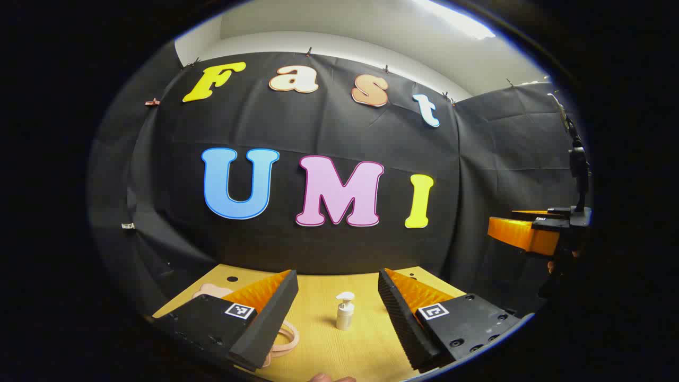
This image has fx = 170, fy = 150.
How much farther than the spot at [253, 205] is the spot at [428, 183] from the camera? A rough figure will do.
19cm.
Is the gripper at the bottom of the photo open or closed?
The gripper is open, with a wide gap between its two jaws.
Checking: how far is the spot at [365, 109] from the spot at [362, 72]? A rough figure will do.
31cm.
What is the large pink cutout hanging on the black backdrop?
The letter M
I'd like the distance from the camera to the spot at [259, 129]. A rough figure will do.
61cm.
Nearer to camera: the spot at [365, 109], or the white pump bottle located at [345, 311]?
The white pump bottle located at [345, 311].
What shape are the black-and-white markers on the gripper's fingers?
Square
